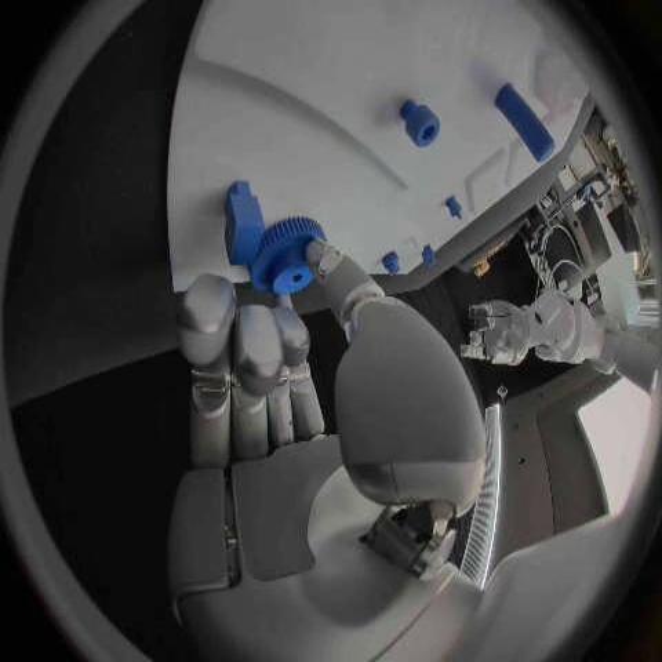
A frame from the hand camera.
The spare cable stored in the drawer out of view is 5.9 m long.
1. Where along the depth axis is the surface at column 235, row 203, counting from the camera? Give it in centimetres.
6.5 centimetres
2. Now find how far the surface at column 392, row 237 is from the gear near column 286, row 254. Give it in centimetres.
13.5 centimetres
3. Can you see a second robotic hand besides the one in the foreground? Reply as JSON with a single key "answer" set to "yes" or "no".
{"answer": "yes"}
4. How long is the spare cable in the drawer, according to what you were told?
5.9 m
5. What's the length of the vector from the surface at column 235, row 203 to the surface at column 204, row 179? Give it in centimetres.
2.0 centimetres
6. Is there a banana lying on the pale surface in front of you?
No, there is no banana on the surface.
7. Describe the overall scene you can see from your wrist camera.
A grey robotic hand with several fingers reaches toward a pale surface holding a number of blue parts, including a toothed wheel near the fingertips. Another robotic hand is visible off to the right, with cluttered equipment behind it. The view is circular and strongly curved, with dark areas around its edge.
